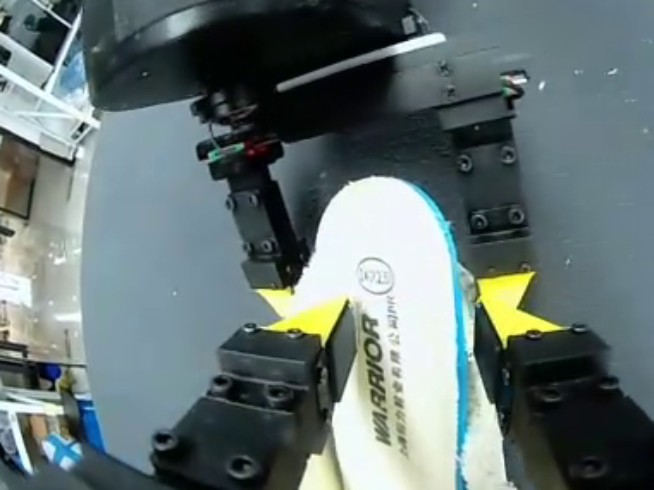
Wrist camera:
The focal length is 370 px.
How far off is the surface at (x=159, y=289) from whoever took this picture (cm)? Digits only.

27.1

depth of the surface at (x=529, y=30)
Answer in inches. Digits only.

5.7

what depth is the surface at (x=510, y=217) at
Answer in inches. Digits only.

3.9

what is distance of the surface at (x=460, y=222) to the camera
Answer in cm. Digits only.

15.5

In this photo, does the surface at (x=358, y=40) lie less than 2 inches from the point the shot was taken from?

No

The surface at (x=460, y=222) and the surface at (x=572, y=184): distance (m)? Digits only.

0.054

